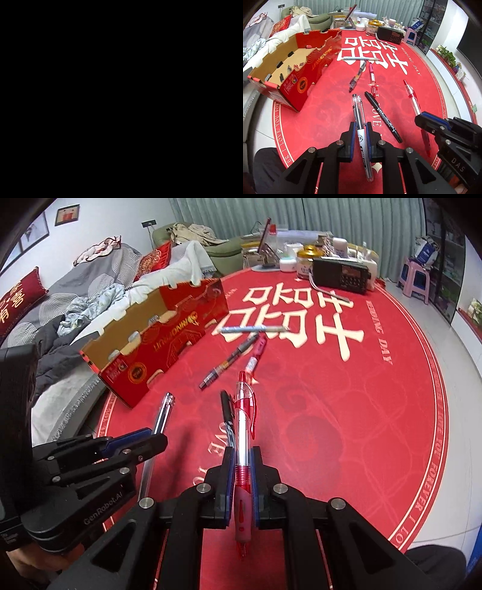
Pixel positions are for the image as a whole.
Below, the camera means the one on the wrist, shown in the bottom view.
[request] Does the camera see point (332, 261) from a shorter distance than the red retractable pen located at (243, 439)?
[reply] Nope.
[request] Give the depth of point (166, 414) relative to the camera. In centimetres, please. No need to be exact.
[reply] Approximately 18 cm.
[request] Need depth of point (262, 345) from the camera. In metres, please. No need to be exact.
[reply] Approximately 0.28 m.
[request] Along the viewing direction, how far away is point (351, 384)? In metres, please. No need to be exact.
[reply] Approximately 0.22 m.
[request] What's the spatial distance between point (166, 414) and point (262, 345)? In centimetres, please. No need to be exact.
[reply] Approximately 18 cm.
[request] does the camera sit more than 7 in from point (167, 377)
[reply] Yep.
